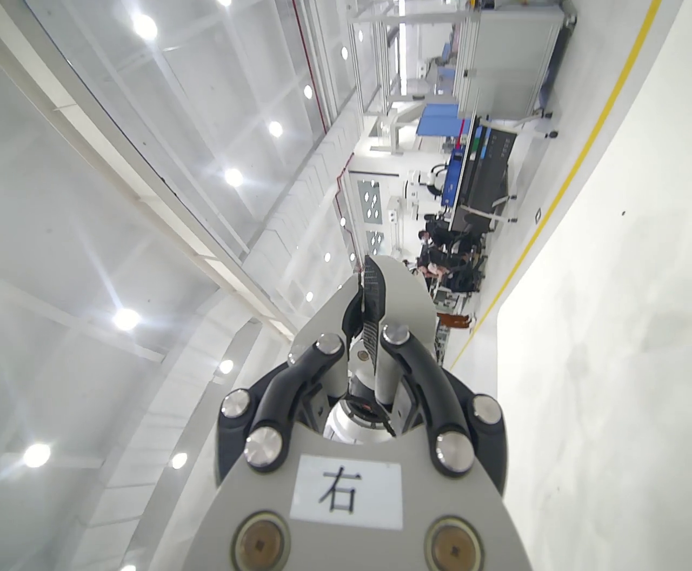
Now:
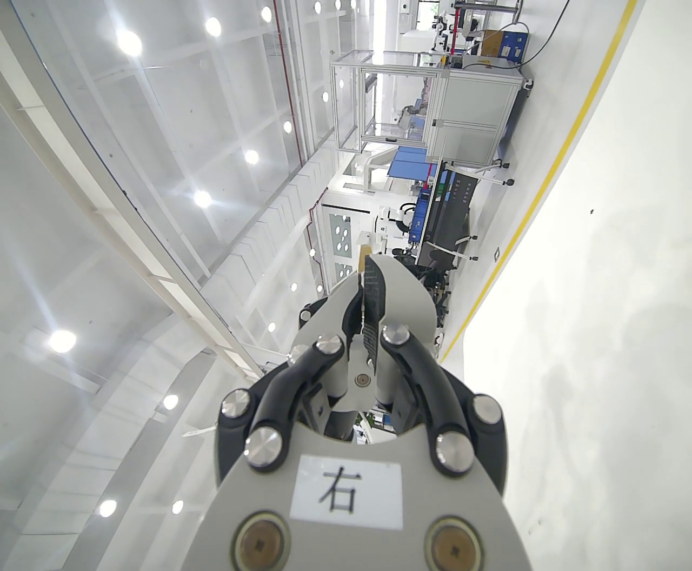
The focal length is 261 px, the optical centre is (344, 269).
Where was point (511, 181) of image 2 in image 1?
[554, 134]
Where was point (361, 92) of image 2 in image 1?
[383, 47]
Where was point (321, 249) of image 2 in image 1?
[351, 218]
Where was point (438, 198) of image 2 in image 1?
[472, 156]
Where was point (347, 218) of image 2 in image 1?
[375, 184]
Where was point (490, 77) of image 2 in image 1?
[527, 15]
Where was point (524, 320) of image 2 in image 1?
[554, 306]
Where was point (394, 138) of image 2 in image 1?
[422, 95]
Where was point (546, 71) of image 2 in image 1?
[590, 7]
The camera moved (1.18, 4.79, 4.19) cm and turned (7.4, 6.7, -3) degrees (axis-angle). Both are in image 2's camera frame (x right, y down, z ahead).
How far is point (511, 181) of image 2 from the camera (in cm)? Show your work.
In image 1: (554, 134)
Lens distortion: too large to triangulate
Depth: about 221.2 cm
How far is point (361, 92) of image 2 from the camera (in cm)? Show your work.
In image 1: (383, 47)
Lens distortion: too large to triangulate
Depth: about 290.1 cm
